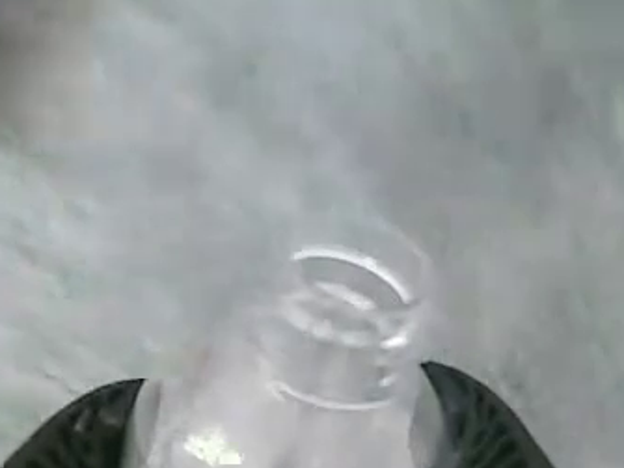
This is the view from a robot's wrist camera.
The range from the camera to the spot at pixel column 88, row 252 is 20 centimeters.
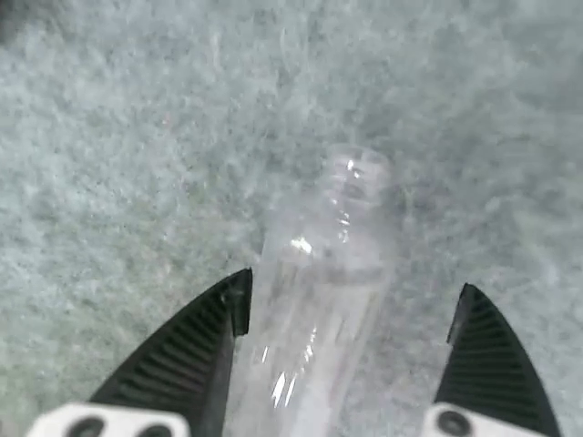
The range from the camera to the spot at pixel column 226, row 312 is 11 centimeters.
